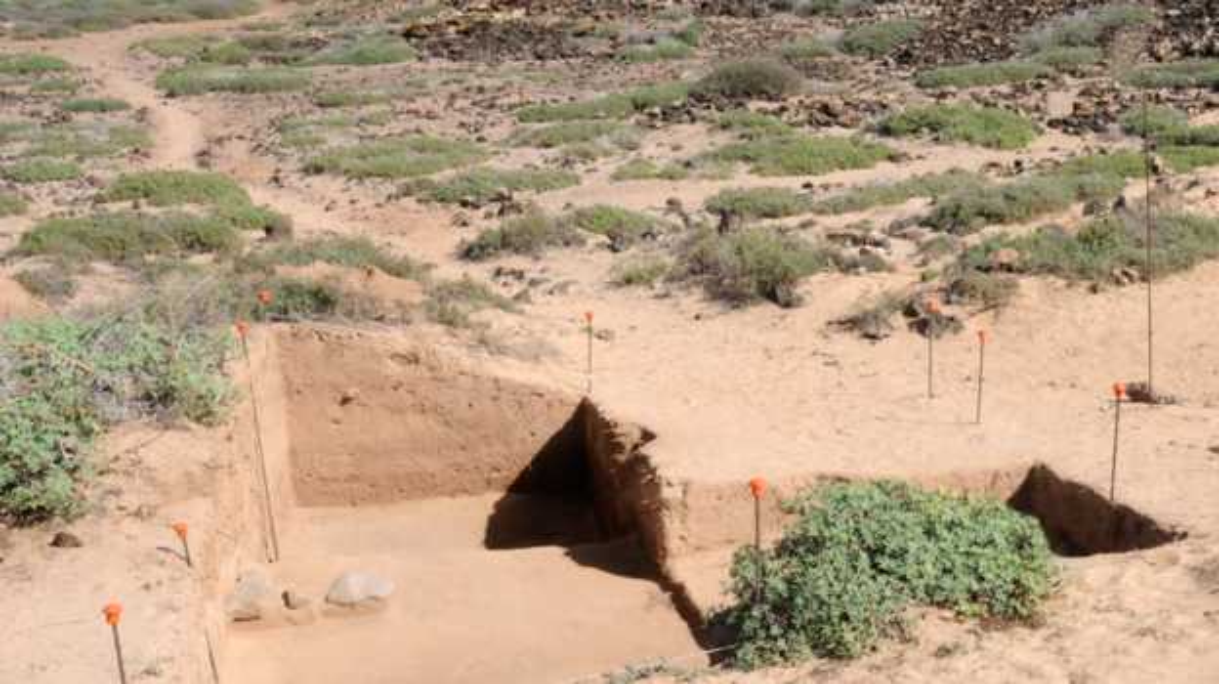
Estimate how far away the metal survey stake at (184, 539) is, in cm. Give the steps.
Endpoints: (182, 521), (188, 566)
Real span ≈ 26.5 cm
Span in pixels = √((188 - 182)² + (566 - 521)²) = 45 px
Focal length ≈ 1210 px
Distance = focal length · real span / span in pixels = 1210 · 26.5 / 45 = 712.6 cm
